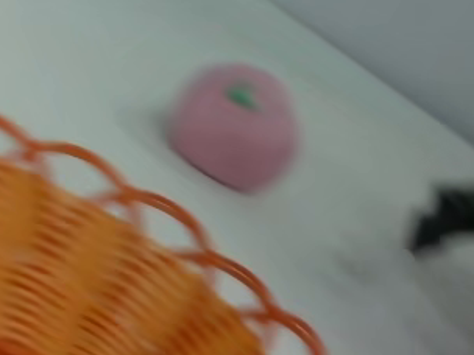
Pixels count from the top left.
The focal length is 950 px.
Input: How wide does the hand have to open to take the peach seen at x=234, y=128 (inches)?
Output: 2.5
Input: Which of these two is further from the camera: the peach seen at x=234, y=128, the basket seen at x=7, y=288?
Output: peach
